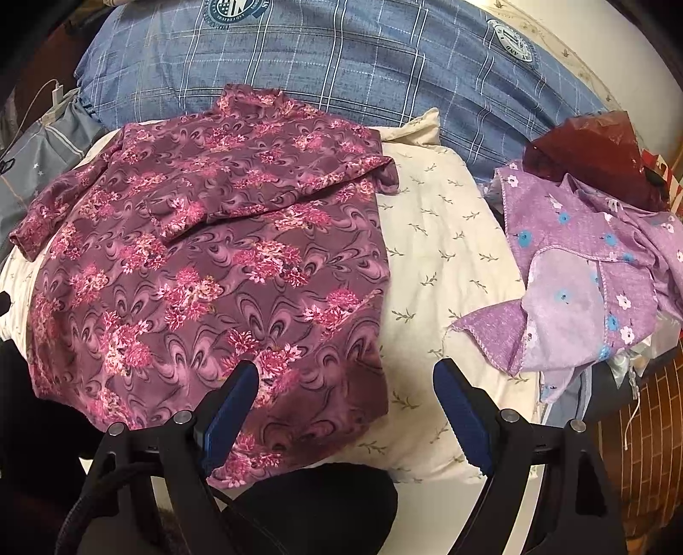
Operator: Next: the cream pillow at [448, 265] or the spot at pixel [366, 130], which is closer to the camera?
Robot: The cream pillow at [448, 265] is nearer the lens.
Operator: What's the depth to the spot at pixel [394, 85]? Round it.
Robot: Approximately 0.38 m.
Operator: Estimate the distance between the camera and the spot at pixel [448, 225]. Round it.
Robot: Estimated at 0.33 m.
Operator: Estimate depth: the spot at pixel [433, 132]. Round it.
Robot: Estimated at 0.40 m.
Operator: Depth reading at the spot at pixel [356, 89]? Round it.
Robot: It's roughly 0.39 m from the lens.
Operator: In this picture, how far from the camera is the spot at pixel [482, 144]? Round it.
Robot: 0.44 m, roughly.
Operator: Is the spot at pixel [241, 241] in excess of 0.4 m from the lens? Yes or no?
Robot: no
